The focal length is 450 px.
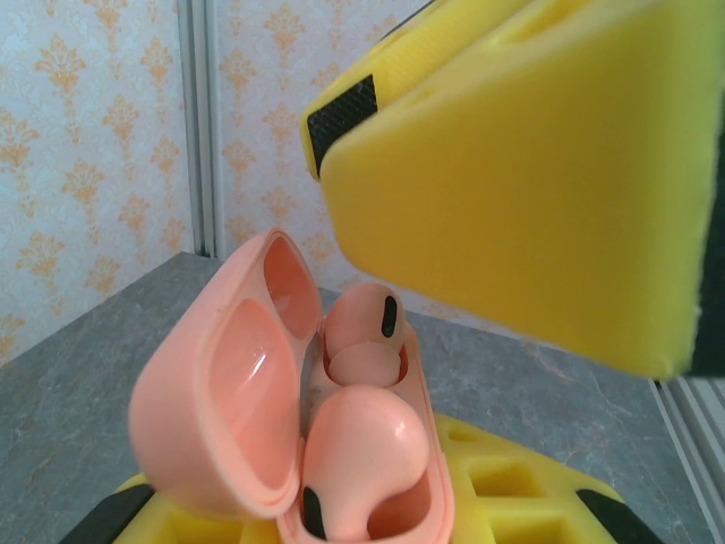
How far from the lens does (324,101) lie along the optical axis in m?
0.09

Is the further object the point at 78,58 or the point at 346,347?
the point at 78,58

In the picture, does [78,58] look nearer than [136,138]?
Yes

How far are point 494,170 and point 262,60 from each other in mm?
654

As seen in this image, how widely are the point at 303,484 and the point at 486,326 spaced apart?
0.64 meters

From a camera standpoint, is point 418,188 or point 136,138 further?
point 136,138

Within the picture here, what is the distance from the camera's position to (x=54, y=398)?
1.435 ft

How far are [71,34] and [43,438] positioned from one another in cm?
39.9

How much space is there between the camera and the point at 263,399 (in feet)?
0.21

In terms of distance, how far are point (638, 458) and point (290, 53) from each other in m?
0.63

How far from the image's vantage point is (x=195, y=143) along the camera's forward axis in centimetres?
66.8

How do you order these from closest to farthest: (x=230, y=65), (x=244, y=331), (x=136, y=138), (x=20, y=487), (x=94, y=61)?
(x=244, y=331) < (x=20, y=487) < (x=94, y=61) < (x=136, y=138) < (x=230, y=65)

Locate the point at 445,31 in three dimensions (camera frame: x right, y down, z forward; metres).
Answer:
(0.017, -0.046, 0.084)

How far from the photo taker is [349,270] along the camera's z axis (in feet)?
2.37

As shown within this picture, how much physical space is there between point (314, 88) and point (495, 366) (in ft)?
1.45

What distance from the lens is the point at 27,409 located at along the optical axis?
0.42 meters

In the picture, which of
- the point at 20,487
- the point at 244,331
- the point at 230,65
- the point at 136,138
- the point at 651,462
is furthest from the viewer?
the point at 230,65

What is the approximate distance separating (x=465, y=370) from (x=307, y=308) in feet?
1.61

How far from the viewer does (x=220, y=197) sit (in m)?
0.72

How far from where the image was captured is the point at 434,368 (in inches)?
21.38

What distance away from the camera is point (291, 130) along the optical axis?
25.42 inches

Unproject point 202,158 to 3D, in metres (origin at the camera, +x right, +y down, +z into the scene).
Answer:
(-0.237, -0.176, 0.680)

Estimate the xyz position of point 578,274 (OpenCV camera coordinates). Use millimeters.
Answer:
(20, 0, 40)
